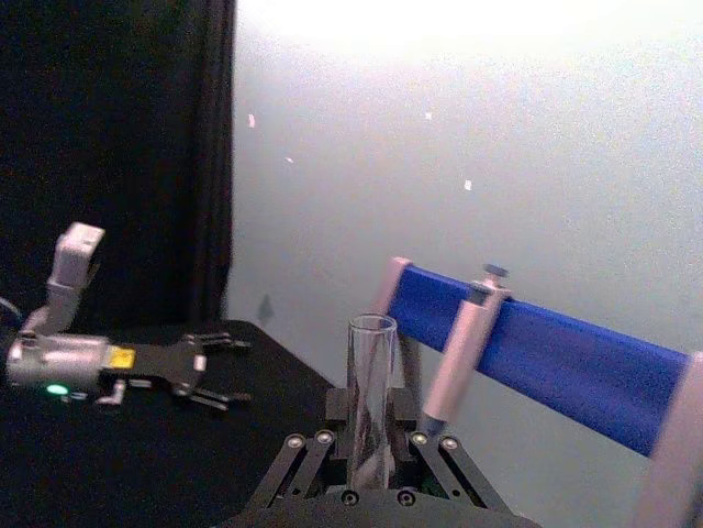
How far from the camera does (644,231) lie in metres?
0.381

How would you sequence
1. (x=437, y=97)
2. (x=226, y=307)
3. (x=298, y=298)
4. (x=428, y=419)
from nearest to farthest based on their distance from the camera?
(x=428, y=419)
(x=437, y=97)
(x=298, y=298)
(x=226, y=307)

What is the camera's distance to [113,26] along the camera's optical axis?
895 millimetres

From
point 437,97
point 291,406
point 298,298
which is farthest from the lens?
point 298,298

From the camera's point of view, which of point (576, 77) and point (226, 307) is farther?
point (226, 307)

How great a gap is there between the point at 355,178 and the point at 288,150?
0.227 meters

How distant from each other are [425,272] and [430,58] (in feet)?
1.002

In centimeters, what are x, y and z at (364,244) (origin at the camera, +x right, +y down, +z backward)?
(2.4, -3.1, -69.1)

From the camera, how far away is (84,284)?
1.214ft

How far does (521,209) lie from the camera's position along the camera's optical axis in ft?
1.556

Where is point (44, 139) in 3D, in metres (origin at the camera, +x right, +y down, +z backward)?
(-0.613, -0.252, -0.862)

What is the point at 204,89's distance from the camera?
102.5 centimetres

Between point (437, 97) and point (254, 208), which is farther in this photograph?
point (254, 208)

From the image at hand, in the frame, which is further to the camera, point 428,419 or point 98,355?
point 98,355

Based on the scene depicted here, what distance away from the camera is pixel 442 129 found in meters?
0.556

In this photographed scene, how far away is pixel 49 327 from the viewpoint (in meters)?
0.393

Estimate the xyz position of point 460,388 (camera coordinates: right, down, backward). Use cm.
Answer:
(9.4, 10.4, -36.1)

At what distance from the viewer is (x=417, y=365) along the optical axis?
527 mm

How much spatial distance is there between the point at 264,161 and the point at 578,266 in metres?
0.701

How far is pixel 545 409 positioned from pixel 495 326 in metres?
0.159

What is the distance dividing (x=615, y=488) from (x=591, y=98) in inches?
14.61

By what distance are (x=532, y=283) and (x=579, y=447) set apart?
170 millimetres

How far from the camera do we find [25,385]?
0.409 m
